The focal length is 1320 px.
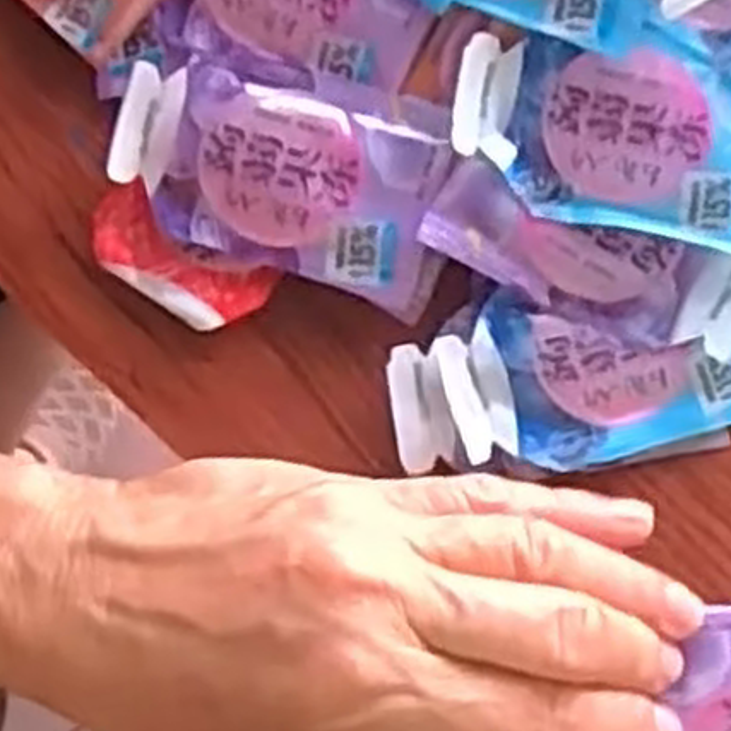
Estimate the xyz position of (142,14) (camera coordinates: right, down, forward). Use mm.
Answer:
(-55, -86, 319)

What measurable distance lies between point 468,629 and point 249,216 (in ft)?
0.360

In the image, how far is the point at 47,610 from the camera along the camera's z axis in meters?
0.287

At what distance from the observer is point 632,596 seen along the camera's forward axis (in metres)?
0.299

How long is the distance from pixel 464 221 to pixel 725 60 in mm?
71

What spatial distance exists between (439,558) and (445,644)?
0.018 m

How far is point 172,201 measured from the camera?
12.35 inches

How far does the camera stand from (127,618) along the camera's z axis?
27.9 centimetres

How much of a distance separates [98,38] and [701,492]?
182 mm

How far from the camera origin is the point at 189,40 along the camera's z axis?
320 mm

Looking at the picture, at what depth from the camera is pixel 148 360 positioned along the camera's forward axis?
1.045ft

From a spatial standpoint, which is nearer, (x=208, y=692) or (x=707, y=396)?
(x=208, y=692)

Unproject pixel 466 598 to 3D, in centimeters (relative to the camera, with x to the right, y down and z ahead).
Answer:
(2.0, 4.7, 26.8)

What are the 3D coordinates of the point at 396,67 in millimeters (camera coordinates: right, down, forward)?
(7, -71, 312)

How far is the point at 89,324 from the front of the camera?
1.053ft

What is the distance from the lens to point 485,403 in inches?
12.32

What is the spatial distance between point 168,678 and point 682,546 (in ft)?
0.413

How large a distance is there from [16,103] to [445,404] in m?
0.130

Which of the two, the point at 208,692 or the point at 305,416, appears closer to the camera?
the point at 208,692

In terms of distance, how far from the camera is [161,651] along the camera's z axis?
0.276 metres
